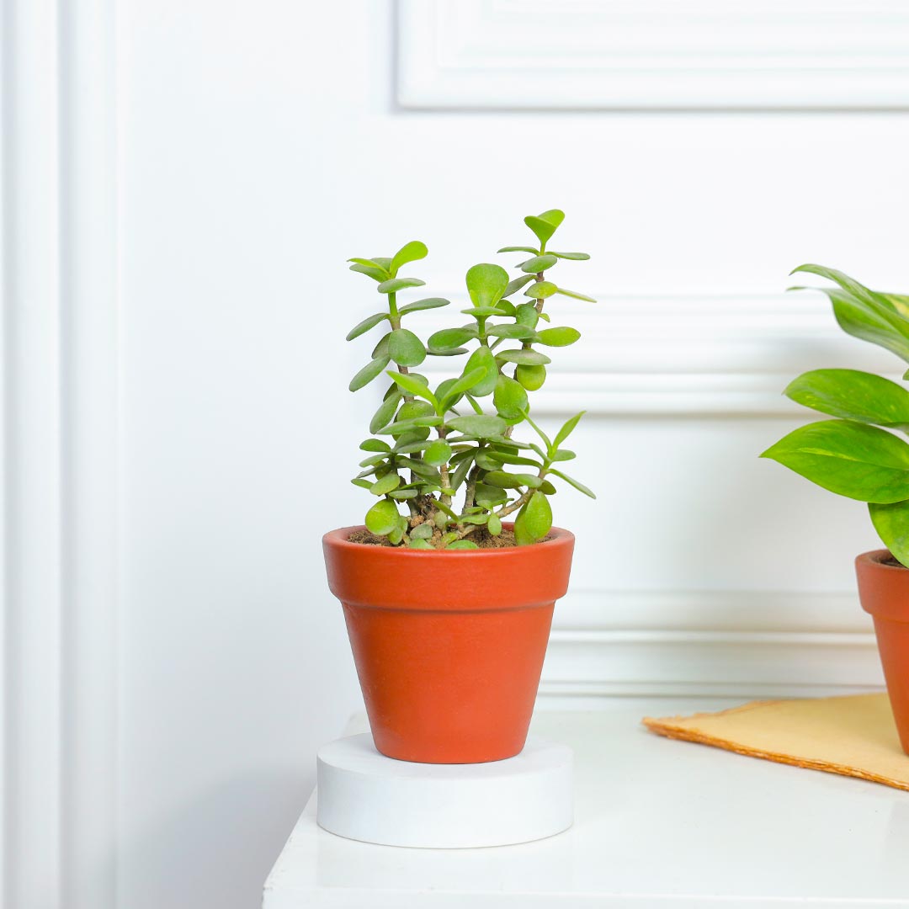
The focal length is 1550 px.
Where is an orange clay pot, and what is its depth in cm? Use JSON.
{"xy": [449, 640], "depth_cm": 67.1}
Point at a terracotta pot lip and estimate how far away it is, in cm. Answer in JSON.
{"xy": [407, 552], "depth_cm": 66.4}
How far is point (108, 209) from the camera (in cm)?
88.7
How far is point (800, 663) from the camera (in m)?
0.901
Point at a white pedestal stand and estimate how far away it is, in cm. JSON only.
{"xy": [443, 797], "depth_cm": 65.7}
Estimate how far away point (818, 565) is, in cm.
90.2
